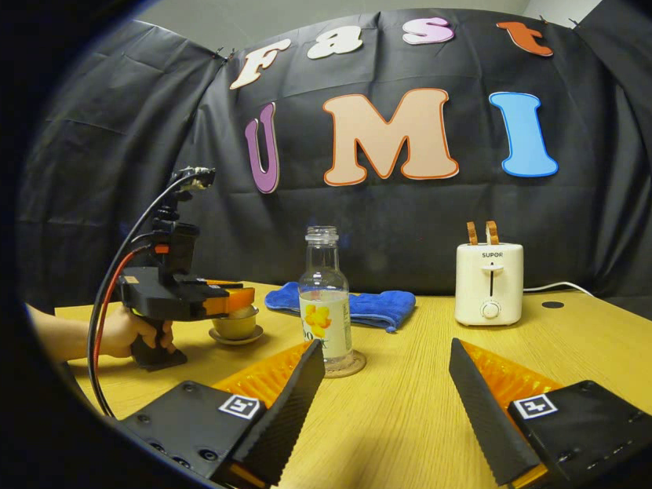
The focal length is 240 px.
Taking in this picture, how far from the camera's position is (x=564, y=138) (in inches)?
11.69

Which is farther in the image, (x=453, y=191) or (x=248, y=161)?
(x=248, y=161)

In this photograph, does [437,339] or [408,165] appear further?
[408,165]

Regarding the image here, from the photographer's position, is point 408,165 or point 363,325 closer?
point 363,325

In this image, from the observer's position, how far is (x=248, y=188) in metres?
0.775

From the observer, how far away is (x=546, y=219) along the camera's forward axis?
38.4 centimetres

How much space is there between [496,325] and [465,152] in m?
0.457

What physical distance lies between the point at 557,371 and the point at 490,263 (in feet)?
0.754

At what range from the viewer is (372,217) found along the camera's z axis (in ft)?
2.017

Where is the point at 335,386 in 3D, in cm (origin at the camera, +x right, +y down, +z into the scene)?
(-0.3, 18.2, 22.5)

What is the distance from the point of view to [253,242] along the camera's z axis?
828 mm

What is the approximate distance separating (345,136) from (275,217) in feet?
1.177

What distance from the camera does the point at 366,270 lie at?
2.143ft

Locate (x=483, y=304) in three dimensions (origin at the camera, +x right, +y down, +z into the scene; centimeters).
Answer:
(24.4, 11.0, 30.5)

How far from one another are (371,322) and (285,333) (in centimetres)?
16.2

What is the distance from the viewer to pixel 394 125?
534 millimetres

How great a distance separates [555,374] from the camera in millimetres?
121
